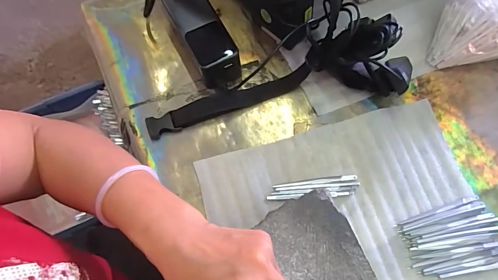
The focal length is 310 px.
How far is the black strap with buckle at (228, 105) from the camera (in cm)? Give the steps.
Opposite edges: (146, 128), (310, 71)
Physical span ≈ 22.5 cm
Apparent span = √((310 - 146)² + (128 - 71)²) = 174 px
Distance from the camera = focal length · physical span / apparent span = 310 · 22.5 / 174 = 40.1 cm
